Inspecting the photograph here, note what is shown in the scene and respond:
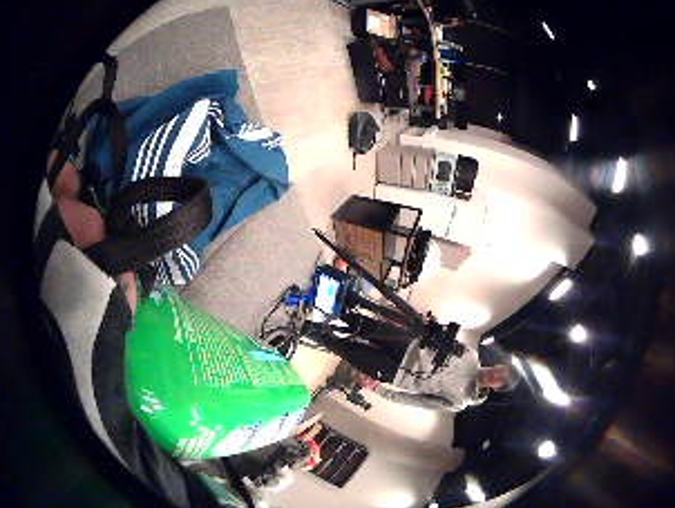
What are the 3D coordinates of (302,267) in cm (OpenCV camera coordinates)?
(-9.2, 3.6, 44.2)

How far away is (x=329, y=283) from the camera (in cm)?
48.4

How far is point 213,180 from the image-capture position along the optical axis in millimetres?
173

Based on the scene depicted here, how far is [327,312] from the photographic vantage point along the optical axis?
49.8cm

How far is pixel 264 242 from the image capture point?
31.3 centimetres

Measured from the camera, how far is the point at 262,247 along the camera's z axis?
311 millimetres

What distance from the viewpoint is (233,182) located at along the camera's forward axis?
0.658 ft

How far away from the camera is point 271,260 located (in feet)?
1.12

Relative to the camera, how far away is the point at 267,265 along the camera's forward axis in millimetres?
333

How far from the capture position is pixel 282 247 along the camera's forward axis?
35.9 cm
